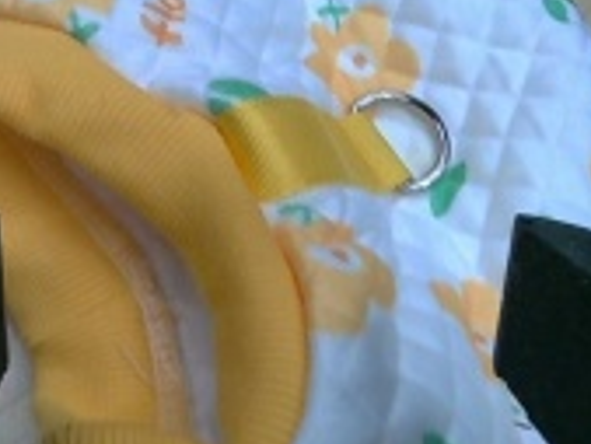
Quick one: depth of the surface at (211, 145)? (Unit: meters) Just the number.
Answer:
0.134
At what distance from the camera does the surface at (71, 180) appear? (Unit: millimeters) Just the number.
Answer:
143
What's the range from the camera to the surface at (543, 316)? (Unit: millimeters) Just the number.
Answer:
93
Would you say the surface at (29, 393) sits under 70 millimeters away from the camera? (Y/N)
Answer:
N.
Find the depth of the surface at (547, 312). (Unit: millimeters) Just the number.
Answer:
93
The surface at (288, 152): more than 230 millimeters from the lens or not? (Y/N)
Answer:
N.
